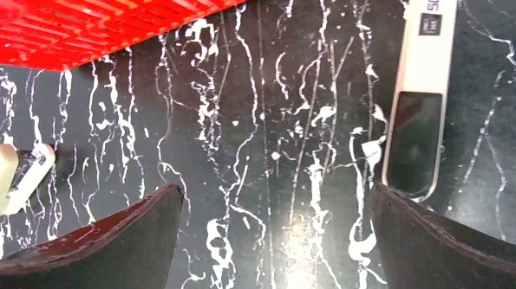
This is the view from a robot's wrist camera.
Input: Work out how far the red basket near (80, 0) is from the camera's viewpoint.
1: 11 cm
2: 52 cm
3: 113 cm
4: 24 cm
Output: 4
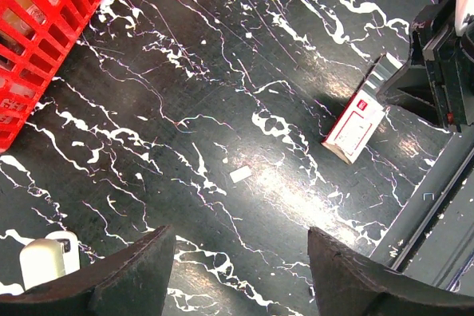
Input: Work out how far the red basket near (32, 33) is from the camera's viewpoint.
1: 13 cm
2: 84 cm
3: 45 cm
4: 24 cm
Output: 4
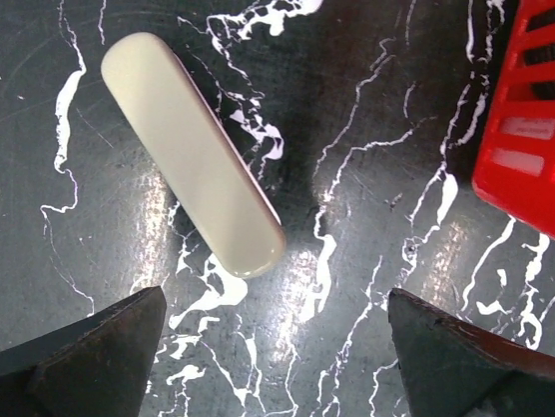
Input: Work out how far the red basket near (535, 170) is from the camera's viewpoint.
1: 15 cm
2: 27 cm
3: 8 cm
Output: 1
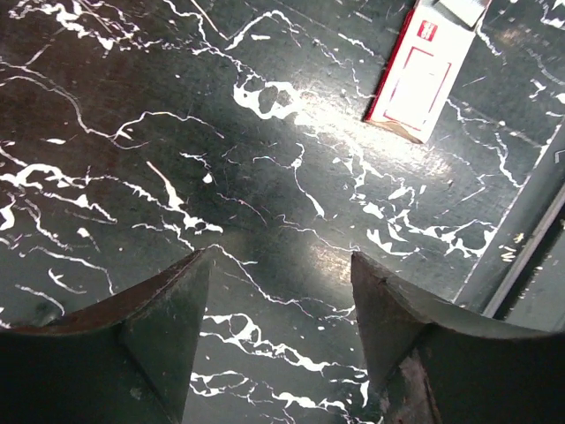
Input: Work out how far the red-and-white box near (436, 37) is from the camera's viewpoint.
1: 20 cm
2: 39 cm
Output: 1
